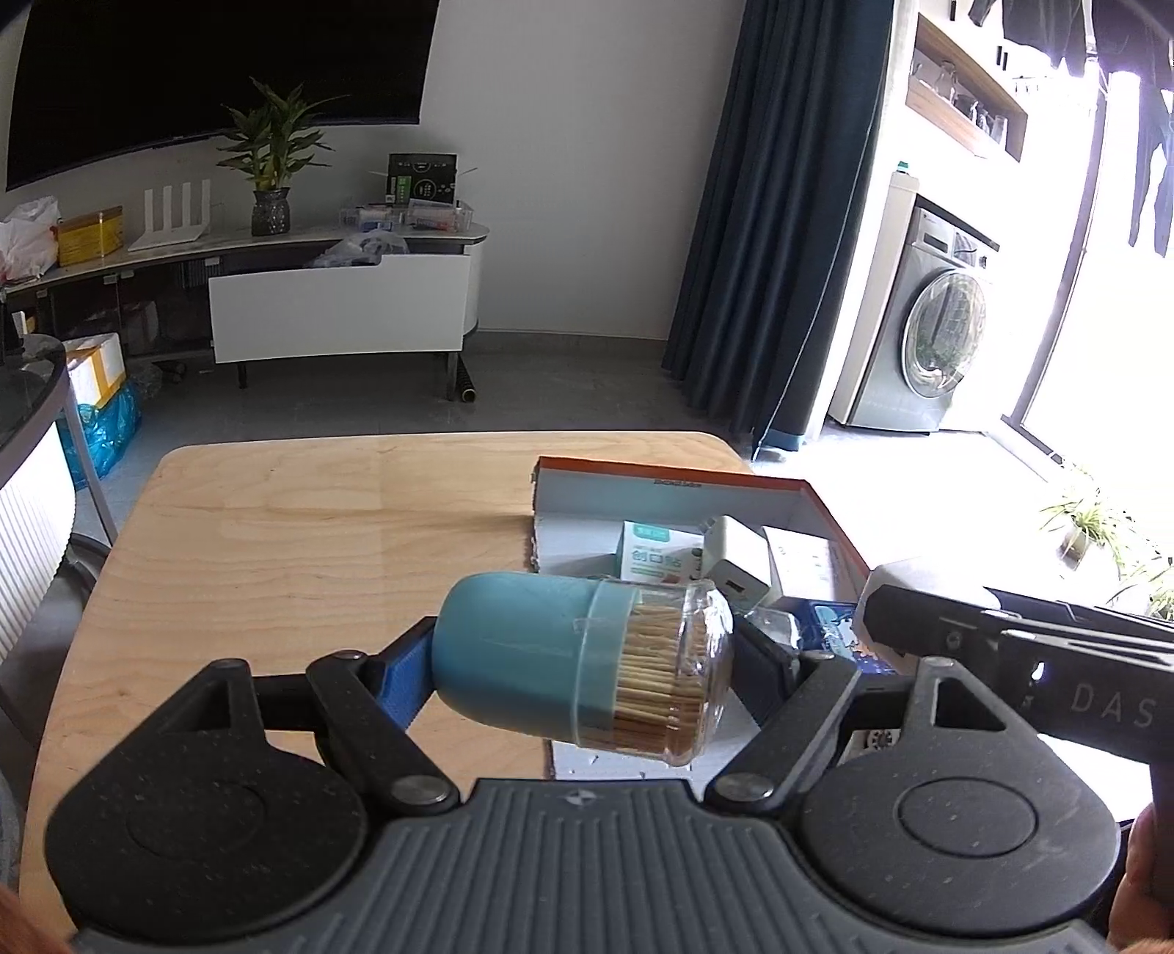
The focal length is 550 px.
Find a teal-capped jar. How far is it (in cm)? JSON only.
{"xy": [596, 664], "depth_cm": 11.1}
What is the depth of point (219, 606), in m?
0.27
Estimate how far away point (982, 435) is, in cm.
202.0
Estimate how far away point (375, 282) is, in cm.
100.3
